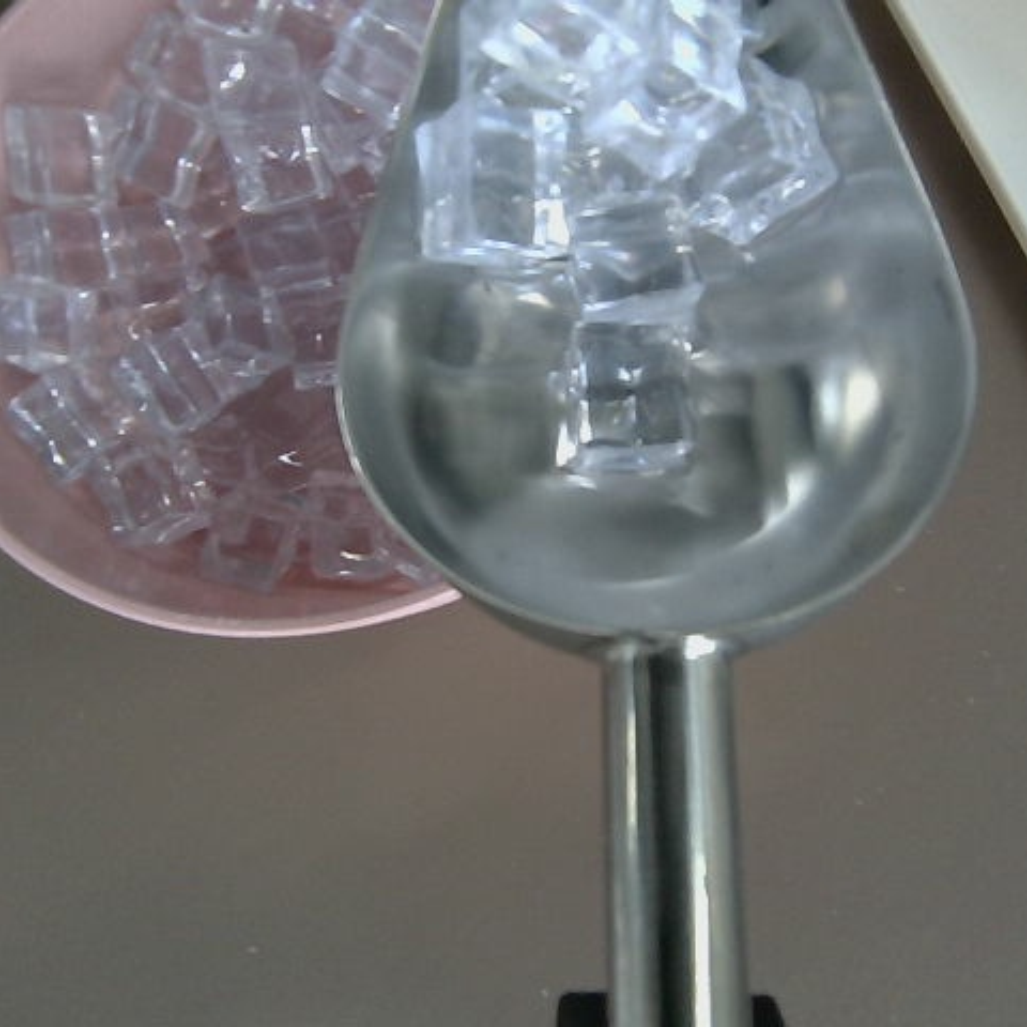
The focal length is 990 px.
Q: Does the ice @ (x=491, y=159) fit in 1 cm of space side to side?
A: no
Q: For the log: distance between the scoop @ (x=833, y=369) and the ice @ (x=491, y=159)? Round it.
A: 7 cm
